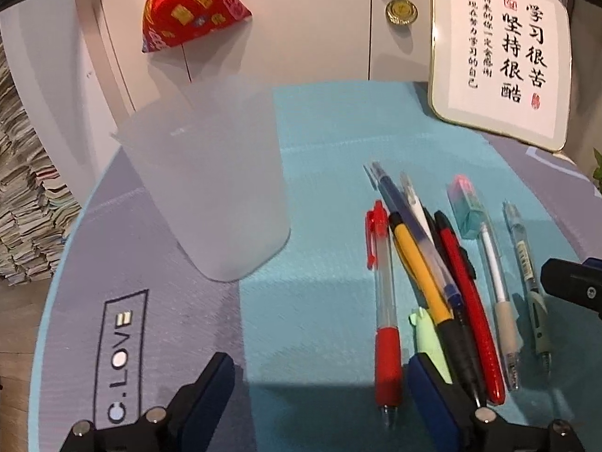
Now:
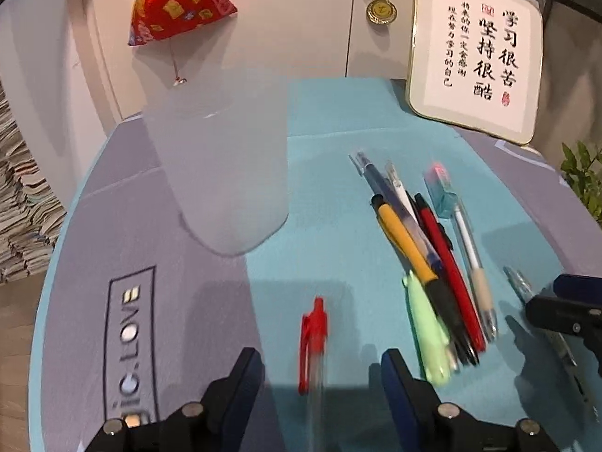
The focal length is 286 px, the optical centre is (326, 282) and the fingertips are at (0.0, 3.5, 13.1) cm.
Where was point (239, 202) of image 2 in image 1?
[227, 226]
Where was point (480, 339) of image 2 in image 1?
[499, 388]
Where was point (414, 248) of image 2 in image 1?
[428, 277]
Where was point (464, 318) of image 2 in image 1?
[483, 363]
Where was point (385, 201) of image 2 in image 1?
[402, 220]
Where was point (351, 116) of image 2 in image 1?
[369, 122]
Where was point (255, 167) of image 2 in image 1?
[242, 186]
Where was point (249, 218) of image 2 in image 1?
[243, 241]
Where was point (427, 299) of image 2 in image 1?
[438, 342]
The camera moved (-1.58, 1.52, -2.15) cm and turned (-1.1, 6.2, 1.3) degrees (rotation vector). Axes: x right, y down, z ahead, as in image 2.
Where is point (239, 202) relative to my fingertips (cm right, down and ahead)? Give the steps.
Match in image 1: (227, 226)
Lens distortion: small
Corrected for the turn = (227, 226) rotated by (1.1, -6.2, -1.3) degrees = (189, 220)
Parallax in x = 189 − 239 = -50 px
Pixels from centre = 189 − 326 = -137 px
Depth = (focal length × move right − pixels from centre × move ahead) ÷ parallax = (286 × (-1.58) − (-137) × (-2.15)) ÷ (-50) = (-451.88 − 294.55) ÷ (-50) = -746.43 ÷ (-50) = 14.9 cm
Right of the camera ≈ -4.8 cm
Down from the camera ≈ -4.5 cm
Offset = (right, down, depth) − fingertips = (-4.8, -4.5, 14.9) − (0.0, 3.5, 13.1) = (-4.8, -8.0, 1.8) cm
Between the fingers? no
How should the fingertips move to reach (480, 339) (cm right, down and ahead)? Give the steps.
Match in image 1: (499, 388)
Lens distortion: too large to triangulate
Estimated depth ≈ 14.4 cm
Right of the camera ≈ 8.8 cm
Down from the camera ≈ 3.2 cm
Offset = (right, down, depth) − fingertips = (8.8, 3.2, 14.4) − (0.0, 3.5, 13.1) = (8.8, -0.3, 1.3) cm
Between the fingers? no
